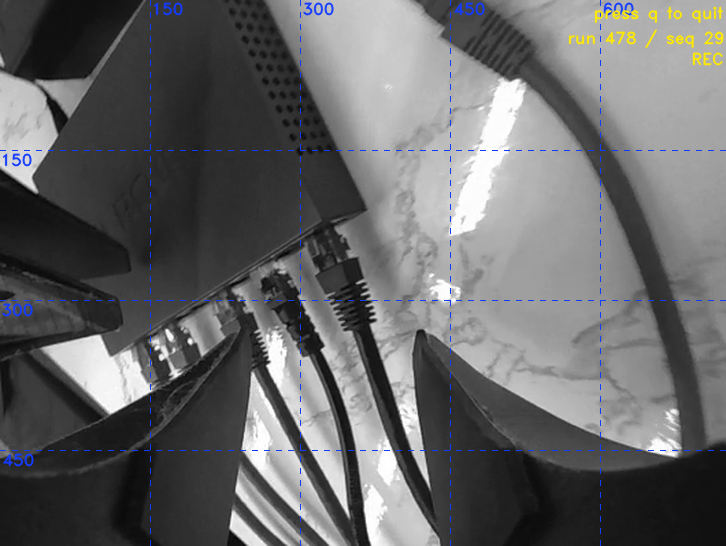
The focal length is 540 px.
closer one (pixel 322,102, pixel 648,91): Pixel 648,91
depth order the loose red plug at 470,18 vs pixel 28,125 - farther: Pixel 28,125
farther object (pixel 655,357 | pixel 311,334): Pixel 311,334
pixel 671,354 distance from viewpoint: 5.2 in
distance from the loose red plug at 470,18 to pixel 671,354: 3.8 in
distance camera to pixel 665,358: 5.5 in
